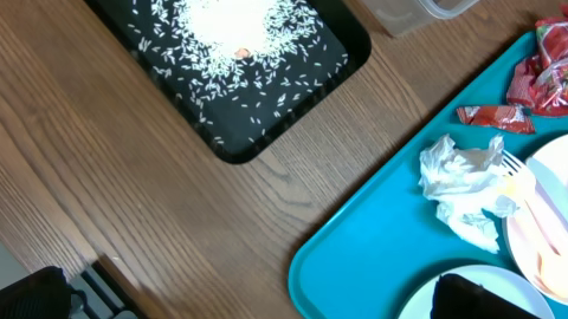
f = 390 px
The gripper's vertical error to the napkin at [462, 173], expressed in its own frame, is 104 mm down.
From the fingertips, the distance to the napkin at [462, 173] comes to 331 mm.
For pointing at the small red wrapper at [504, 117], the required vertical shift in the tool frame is down.
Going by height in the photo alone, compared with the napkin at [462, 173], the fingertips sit lower.
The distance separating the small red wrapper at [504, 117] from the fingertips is 401 mm.
